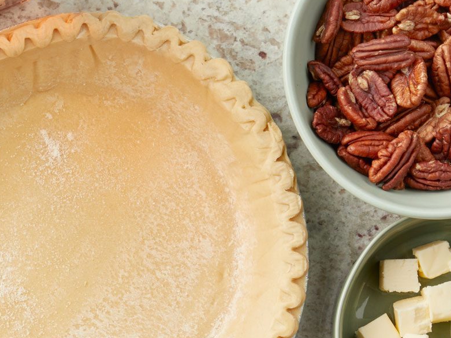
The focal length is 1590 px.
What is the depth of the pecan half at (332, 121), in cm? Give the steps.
Edge pixels: (315, 111), (343, 136)
Physical span ≈ 2.0 cm
Apparent span = √((343 - 315)² + (136 - 111)²) = 38 px
Depth = focal length × physical span / apparent span = 1590 × 2.0 / 38 = 83.7 cm
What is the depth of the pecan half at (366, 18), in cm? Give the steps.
Edge pixels: (343, 15), (395, 21)
Physical span ≈ 2.7 cm
Apparent span = √((395 - 343)² + (21 - 15)²) = 52 px
Depth = focal length × physical span / apparent span = 1590 × 2.7 / 52 = 82.6 cm
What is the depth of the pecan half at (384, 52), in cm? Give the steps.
Edge pixels: (351, 56), (410, 41)
Physical span ≈ 3.1 cm
Apparent span = √((410 - 351)² + (56 - 41)²) = 61 px
Depth = focal length × physical span / apparent span = 1590 × 3.1 / 61 = 80.8 cm
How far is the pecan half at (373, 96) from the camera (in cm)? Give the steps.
Edge pixels: (352, 71), (385, 121)
Physical span ≈ 3.1 cm
Apparent span = √((385 - 352)² + (121 - 71)²) = 60 px
Depth = focal length × physical span / apparent span = 1590 × 3.1 / 60 = 82.2 cm
